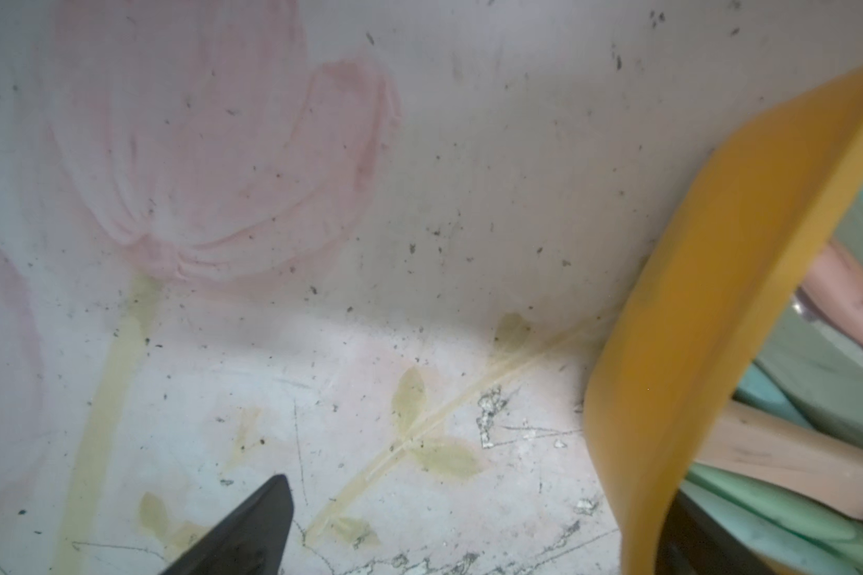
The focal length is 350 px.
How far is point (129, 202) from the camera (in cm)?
12.0
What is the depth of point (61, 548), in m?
0.144
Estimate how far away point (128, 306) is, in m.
0.127
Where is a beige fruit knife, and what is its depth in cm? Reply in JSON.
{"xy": [755, 445], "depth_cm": 10.4}
